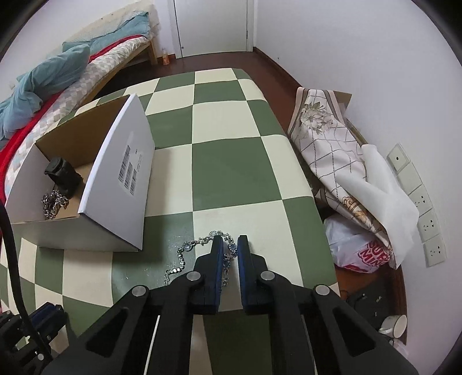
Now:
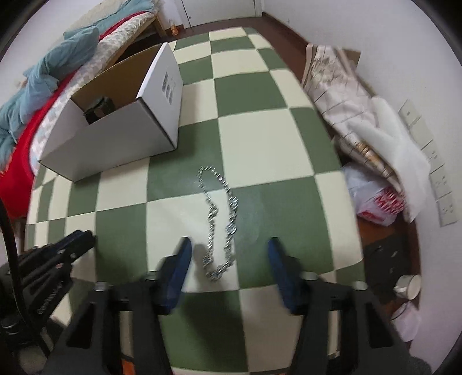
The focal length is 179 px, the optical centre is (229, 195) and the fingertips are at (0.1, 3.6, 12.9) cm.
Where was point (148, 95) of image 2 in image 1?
[96, 199]
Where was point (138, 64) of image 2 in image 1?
[103, 118]
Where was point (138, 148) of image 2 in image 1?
[96, 244]
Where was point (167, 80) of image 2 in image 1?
[129, 157]
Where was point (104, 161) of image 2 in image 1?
[64, 244]
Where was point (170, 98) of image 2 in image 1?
[132, 185]
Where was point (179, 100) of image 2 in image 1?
[147, 177]
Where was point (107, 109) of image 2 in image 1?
[66, 177]
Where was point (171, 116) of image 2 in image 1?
[133, 210]
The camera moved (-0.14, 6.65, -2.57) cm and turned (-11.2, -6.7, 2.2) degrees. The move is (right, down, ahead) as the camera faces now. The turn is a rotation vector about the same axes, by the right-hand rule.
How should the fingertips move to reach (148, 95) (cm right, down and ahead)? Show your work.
Same point in image 1: (96, 199)
Lens distortion: too large to triangulate
Depth by eye ~ 10.9 cm
Right of the camera ~ -6.2 cm
Down from the camera ~ -7.6 cm
Offset = (right, down, depth) - fingertips = (-6.2, -7.6, 10.9) - (0.1, 3.6, 12.9) = (-6.3, -11.2, -2.0) cm
Would the fingertips close on that exact spot? no
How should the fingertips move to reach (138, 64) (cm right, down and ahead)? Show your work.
Same point in image 1: (103, 118)
Lens distortion: too large to triangulate
Depth by eye ~ 15.7 cm
Right of the camera ~ -11.6 cm
Down from the camera ~ -16.8 cm
Offset = (right, down, depth) - fingertips = (-11.6, -16.8, 15.7) - (0.1, 3.6, 12.9) = (-11.7, -20.4, 2.8) cm
Would the fingertips close on that exact spot? no
